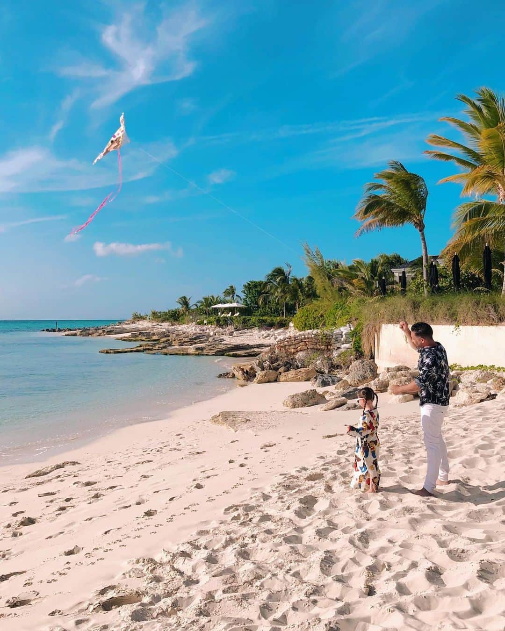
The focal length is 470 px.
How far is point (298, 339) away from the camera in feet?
66.4

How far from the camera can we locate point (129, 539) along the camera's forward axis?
409cm

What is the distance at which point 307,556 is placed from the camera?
3.35 meters

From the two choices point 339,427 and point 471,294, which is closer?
point 339,427

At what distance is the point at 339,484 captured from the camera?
191 inches

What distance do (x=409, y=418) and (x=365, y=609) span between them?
239 inches

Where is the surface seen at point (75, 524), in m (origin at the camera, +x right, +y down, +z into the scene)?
(-1.84, 2.16, 4.82)

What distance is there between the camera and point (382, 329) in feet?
49.9

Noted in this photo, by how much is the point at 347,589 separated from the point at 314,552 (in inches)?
21.1

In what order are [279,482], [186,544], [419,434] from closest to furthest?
1. [186,544]
2. [279,482]
3. [419,434]

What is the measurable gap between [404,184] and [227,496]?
55.3 ft

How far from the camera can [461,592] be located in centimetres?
271

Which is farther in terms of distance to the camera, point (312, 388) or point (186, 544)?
point (312, 388)

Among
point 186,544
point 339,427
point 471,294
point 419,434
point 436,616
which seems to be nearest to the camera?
point 436,616

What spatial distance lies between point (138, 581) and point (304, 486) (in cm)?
212

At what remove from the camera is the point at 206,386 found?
16.9m

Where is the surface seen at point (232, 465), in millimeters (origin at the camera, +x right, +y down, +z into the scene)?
(-267, 2010, 6242)

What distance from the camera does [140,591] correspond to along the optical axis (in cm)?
308

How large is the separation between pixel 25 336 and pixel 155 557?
273 feet

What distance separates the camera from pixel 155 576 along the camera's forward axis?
3.27 m

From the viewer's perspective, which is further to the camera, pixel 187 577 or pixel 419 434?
pixel 419 434

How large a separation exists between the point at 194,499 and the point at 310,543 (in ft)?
5.72

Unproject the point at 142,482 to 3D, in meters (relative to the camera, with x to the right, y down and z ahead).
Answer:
(-1.43, 2.17, 6.05)
